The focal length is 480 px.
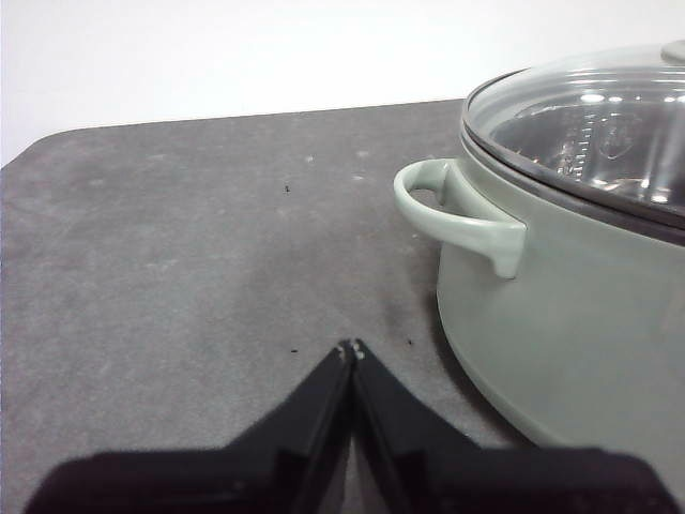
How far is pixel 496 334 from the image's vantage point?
226 mm

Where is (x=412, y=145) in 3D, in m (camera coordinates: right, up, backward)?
(0.077, 0.139, -0.600)

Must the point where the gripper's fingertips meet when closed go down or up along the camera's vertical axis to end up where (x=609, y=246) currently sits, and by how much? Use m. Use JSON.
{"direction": "up", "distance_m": 0.031}

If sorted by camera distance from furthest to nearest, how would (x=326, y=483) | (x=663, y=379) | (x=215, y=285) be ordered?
(x=215, y=285)
(x=663, y=379)
(x=326, y=483)

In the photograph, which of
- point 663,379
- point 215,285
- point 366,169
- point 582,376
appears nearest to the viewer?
point 663,379

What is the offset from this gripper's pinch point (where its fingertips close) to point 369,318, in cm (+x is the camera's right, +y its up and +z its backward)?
(1.3, -1.4, -19.4)

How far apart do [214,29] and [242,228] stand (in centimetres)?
37.8

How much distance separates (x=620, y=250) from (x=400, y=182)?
0.308 feet

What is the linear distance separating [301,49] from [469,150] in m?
0.553

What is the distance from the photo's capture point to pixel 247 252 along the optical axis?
0.405m

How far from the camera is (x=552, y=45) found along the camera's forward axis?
0.751 meters

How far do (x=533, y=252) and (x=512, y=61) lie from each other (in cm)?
66.6

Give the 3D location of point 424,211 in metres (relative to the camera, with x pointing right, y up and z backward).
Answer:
(0.031, 0.019, -0.203)

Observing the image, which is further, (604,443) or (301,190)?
(301,190)

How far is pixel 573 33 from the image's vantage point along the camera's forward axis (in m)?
0.746

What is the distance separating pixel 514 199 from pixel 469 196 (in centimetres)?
2.8

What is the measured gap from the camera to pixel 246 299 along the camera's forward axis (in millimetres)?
350

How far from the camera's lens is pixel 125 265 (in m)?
0.396

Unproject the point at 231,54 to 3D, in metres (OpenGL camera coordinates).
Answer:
(-0.168, 0.288, -0.690)

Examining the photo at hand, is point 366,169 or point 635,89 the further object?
point 366,169

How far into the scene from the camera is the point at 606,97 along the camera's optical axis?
0.303 metres

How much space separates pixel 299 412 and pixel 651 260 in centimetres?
12.7

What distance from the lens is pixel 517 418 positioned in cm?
23.1

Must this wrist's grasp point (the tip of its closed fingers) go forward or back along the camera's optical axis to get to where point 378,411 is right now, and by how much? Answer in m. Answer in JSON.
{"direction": "back", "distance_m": 0.042}

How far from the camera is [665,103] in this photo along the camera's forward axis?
304mm

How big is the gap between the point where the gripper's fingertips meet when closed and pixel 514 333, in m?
0.109

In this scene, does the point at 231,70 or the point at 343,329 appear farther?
the point at 231,70
